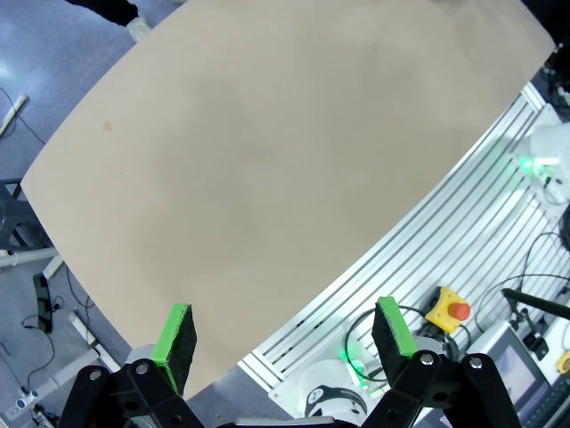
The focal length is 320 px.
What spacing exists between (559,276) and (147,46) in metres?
1.173

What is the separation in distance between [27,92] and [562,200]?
258.9 centimetres

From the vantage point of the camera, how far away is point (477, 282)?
0.672 meters

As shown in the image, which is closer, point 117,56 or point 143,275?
point 143,275

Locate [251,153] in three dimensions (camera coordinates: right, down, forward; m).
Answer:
(-0.055, -0.112, 0.539)

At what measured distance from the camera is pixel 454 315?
0.583 m

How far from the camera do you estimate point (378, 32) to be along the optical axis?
1.732 feet

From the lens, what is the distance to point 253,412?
4.751 feet

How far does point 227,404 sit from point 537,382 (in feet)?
4.555

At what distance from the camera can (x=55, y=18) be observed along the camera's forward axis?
1.430m

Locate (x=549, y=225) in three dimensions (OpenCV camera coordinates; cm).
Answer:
(71.7, 1.4, 66.1)

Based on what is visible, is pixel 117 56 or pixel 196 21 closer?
pixel 196 21

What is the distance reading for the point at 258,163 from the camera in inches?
21.24

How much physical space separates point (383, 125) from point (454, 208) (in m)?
0.291

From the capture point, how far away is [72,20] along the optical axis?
1430 mm

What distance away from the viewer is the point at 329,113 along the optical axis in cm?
53.4

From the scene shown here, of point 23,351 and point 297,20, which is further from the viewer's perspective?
point 23,351

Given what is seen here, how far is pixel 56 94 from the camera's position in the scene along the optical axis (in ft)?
4.725

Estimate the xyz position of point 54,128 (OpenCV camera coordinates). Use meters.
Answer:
(-1.290, -0.512, 1.447)

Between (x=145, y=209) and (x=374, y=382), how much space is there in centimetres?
58.3

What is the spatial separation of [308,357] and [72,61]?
1933 mm
